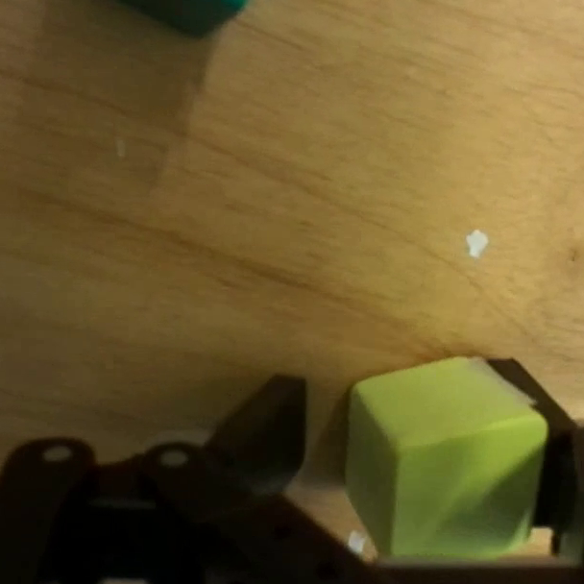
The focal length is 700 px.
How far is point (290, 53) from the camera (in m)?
0.145
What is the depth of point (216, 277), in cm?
15.4
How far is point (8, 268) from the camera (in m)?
0.143
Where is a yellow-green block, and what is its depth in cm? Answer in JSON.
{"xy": [449, 465], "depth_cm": 14.1}
